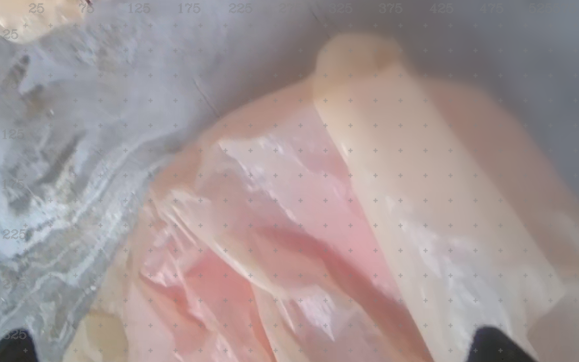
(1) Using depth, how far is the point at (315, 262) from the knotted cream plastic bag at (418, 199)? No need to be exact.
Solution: 44 mm
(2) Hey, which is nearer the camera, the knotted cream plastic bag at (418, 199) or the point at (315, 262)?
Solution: Going with the knotted cream plastic bag at (418, 199).
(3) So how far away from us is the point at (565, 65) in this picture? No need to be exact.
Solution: Estimated at 224 mm.
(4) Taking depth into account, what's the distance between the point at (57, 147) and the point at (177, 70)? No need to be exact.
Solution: Close to 84 mm.
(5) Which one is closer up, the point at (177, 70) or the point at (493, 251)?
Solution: It's the point at (493, 251).
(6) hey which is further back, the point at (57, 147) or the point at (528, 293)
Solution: The point at (57, 147) is deeper.
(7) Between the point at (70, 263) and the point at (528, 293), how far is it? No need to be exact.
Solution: Looks like 238 mm.
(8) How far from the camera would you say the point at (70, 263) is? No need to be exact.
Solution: 269 mm from the camera.
